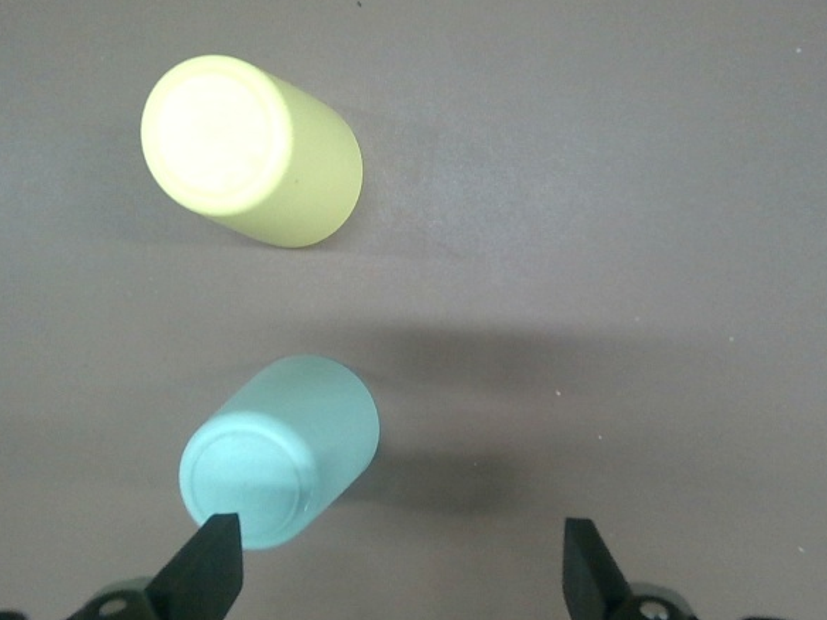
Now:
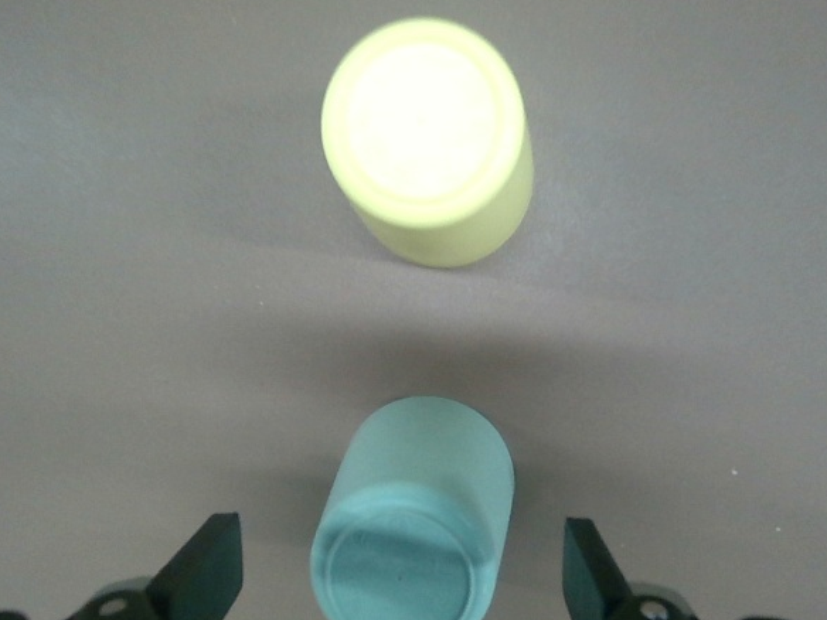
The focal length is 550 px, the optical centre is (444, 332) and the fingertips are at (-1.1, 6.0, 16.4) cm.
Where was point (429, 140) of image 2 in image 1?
[220, 148]
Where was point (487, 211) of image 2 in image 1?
[280, 198]
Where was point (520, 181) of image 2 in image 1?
[318, 171]
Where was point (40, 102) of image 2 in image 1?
out of view
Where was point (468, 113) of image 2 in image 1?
[245, 125]
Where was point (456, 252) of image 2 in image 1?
[291, 233]
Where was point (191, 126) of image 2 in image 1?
[80, 150]
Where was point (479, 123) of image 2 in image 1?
[254, 132]
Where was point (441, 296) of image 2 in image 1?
[300, 271]
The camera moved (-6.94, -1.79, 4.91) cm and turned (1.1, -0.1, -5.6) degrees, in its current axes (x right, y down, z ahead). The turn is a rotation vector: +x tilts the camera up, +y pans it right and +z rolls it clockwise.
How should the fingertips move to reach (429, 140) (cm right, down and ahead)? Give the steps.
Same point in image 1: (220, 148)
Lens distortion: small
Corrected for the turn = (220, 148) rotated by (-1.1, 0.1, 5.6) degrees = (241, 139)
Shift in x = 241 - 429 = -188 px
Pixels from centre = 241 - 444 = -203 px
Depth = (focal length * move right - pixels from centre * move ahead) / shift = (550 * (-6.94) - (-203) * 4.91) / (-188) = (-3817 - (-996.73)) / (-188) = -2820.27 / (-188) = 15.0 cm
Right of the camera = (x - centre x) * depth / focal length = (429 - 444) * 15.0 / 550 = -0.4 cm
Down from the camera = (y - centre y) * depth / focal length = (140 - 332) * 15.0 / 550 = -5.2 cm
Offset = (right, down, depth) - fingertips = (-0.4, -5.2, 15.0) - (-1.1, 6.0, 16.4) = (0.7, -11.2, -1.4) cm
Between the fingers? no
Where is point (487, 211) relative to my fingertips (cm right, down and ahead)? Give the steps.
Same point in image 1: (280, 198)
Lens distortion: small
Corrected for the turn = (280, 198) rotated by (-1.1, 0.1, 5.6) degrees = (295, 194)
Shift in x = 295 - 487 = -192 px
Pixels from centre = 295 - 444 = -149 px
Depth = (focal length * move right - pixels from centre * move ahead) / shift = (550 * (-6.94) - (-149) * 4.91) / (-192) = (-3817 - (-731.59)) / (-192) = -3085.41 / (-192) = 16.1 cm
Right of the camera = (x - centre x) * depth / focal length = (487 - 444) * 16.1 / 550 = 1.3 cm
Down from the camera = (y - centre y) * depth / focal length = (211 - 332) * 16.1 / 550 = -3.5 cm
Offset = (right, down, depth) - fingertips = (1.3, -3.5, 16.1) - (-1.1, 6.0, 16.4) = (2.4, -9.5, -0.3) cm
Between the fingers? no
